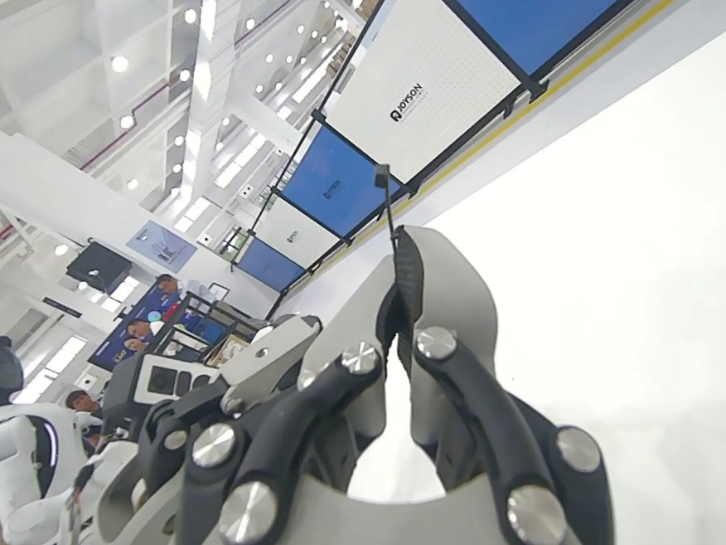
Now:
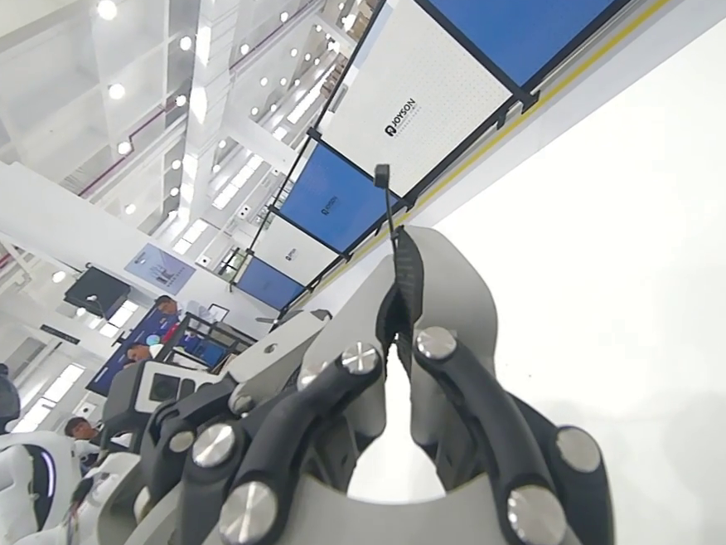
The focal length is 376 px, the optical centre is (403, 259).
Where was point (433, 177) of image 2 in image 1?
[437, 164]
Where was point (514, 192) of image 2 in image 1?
[512, 193]
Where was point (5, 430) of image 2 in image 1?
[8, 401]
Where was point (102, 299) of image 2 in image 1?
[104, 274]
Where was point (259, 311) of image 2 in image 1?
[259, 292]
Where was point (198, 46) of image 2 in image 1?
[203, 19]
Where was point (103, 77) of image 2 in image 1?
[105, 48]
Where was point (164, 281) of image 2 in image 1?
[165, 259]
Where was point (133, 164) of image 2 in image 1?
[136, 139]
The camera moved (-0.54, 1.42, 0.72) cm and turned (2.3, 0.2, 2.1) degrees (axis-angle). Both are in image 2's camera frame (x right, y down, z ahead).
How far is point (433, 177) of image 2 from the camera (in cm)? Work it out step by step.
Same point in image 1: (437, 164)
Lens distortion: small
Without the rotation = (437, 164) rotated by (-2.3, -0.2, -2.1) degrees = (432, 179)
Parallax in y = 179 - 177 = 2 px, too small to triangulate
Depth by eye ≈ 309.9 cm
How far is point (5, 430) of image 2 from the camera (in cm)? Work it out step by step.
Same point in image 1: (8, 401)
Lens distortion: too large to triangulate
Depth by eye ≈ 124.1 cm
